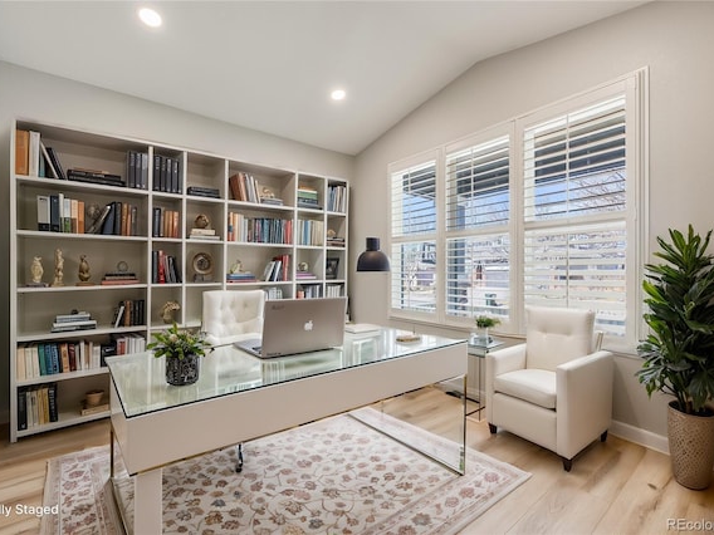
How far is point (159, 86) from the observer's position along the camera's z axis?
2.94 meters

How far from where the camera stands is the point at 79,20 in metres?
2.30

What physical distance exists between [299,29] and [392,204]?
76.8 inches

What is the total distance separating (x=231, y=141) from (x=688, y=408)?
4.00 meters

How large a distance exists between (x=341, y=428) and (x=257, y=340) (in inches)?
45.7

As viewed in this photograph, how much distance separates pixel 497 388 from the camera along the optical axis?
2.60 m

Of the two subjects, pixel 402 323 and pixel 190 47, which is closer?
pixel 190 47

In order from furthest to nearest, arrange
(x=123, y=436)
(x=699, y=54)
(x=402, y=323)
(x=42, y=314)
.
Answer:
(x=402, y=323) → (x=42, y=314) → (x=699, y=54) → (x=123, y=436)

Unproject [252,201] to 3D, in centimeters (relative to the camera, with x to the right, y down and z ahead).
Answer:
(-102, -64, 351)

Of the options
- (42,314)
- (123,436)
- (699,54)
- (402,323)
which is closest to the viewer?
(123,436)

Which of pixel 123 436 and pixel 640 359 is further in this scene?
pixel 640 359

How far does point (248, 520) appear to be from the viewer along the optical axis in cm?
172

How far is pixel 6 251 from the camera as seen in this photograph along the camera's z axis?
8.37ft

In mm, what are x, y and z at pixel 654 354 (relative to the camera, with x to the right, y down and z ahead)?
(1707, 503, 2160)

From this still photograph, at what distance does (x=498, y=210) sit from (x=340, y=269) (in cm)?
192

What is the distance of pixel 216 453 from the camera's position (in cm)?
231

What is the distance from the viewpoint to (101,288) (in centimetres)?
268

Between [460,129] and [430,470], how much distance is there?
9.42 feet

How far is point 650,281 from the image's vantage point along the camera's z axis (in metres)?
2.44

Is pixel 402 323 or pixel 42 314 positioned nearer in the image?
pixel 42 314

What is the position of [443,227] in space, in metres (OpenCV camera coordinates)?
(0.84, -0.39, 3.61)

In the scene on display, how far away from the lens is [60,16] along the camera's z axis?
226 centimetres

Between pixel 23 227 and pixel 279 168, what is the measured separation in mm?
2094
